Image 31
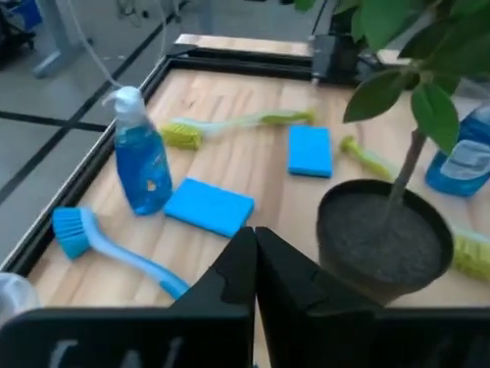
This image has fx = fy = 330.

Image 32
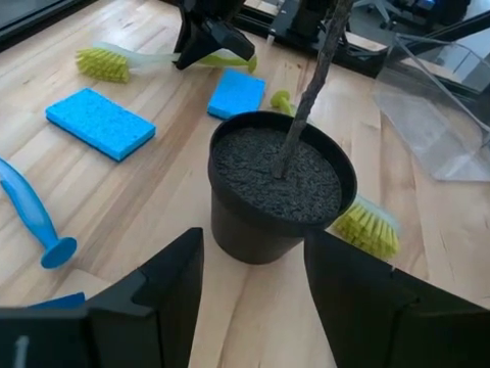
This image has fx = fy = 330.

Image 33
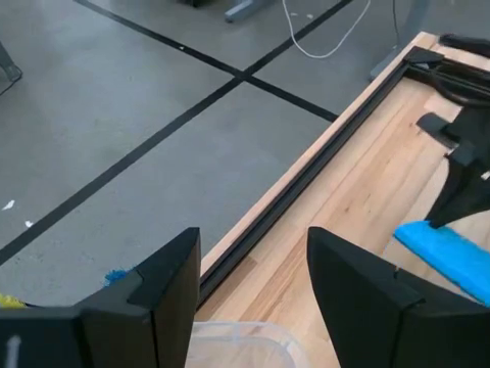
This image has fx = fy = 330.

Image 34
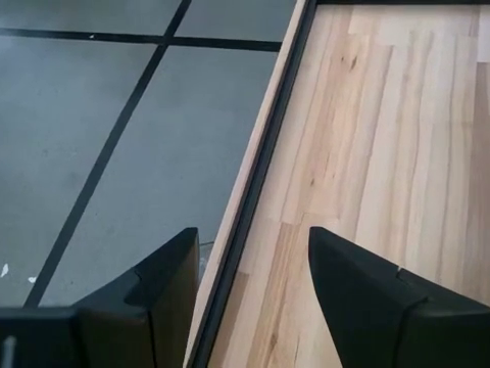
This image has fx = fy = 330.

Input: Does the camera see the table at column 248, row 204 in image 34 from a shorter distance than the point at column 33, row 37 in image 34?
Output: Yep
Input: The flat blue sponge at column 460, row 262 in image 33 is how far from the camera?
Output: Roughly 35.3 centimetres.
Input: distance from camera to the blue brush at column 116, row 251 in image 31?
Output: Depth: 37.2 centimetres.
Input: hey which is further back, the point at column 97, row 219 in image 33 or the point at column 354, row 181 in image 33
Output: Looks like the point at column 97, row 219 in image 33.
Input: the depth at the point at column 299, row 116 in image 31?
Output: Around 57.7 centimetres.
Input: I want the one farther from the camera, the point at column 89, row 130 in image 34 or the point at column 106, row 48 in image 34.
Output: The point at column 106, row 48 in image 34 is further.
